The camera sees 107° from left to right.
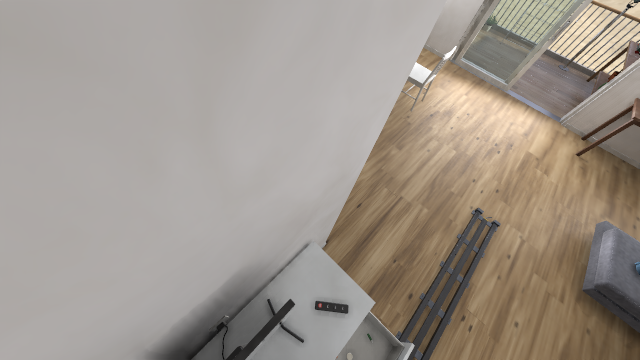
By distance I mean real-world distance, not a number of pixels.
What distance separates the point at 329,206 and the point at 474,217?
223.3 cm

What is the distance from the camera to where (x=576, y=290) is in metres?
2.427

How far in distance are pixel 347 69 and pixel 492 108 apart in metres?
4.599

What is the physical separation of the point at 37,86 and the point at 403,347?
67.32 inches

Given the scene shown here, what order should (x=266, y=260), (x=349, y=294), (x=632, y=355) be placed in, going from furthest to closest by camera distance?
(x=632, y=355)
(x=349, y=294)
(x=266, y=260)

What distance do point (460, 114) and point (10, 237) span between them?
4.470 metres

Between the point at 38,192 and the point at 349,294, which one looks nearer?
the point at 38,192

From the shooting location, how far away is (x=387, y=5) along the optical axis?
43.3 cm

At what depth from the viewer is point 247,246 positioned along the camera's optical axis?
0.726m

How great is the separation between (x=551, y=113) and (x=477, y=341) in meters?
4.250

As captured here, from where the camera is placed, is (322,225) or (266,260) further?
(322,225)

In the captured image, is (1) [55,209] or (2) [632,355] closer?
(1) [55,209]

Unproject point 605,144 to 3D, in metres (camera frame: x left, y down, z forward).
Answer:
(-4.510, -0.561, 3.749)

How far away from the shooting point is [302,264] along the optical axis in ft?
4.720

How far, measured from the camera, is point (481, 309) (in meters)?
2.194

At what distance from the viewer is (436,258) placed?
2.400 meters

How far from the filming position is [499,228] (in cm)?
270.2

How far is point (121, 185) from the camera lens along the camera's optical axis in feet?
0.899

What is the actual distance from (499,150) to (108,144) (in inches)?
167.71

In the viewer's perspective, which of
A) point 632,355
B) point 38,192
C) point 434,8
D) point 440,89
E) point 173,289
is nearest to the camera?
point 38,192

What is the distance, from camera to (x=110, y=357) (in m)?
0.536

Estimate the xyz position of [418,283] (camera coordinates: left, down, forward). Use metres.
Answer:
(-0.930, 0.977, 2.241)

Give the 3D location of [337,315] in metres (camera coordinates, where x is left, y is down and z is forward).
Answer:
(-0.097, 0.752, 1.318)
